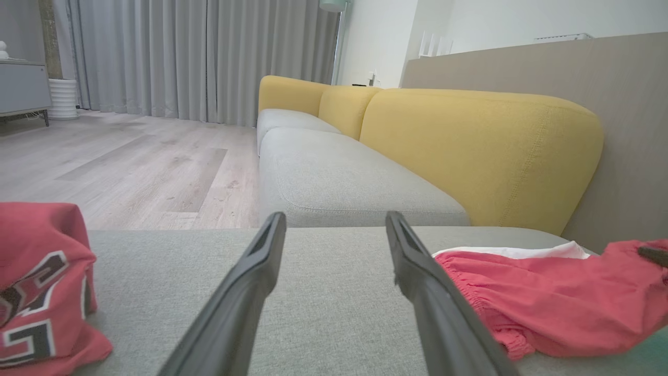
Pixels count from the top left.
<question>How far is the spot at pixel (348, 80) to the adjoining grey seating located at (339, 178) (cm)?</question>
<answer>My estimate is 240.1 centimetres.</answer>
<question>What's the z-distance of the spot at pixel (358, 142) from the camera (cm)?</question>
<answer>139.5 centimetres, roughly.</answer>
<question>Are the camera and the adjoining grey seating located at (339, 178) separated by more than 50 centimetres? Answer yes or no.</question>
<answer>yes</answer>
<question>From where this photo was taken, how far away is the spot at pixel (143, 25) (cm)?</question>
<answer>It's about 263.0 centimetres away.</answer>
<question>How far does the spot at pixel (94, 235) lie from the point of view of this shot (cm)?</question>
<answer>About 30.9 centimetres from the camera.</answer>
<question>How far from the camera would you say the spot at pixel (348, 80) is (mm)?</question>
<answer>Depth: 2756 millimetres.</answer>
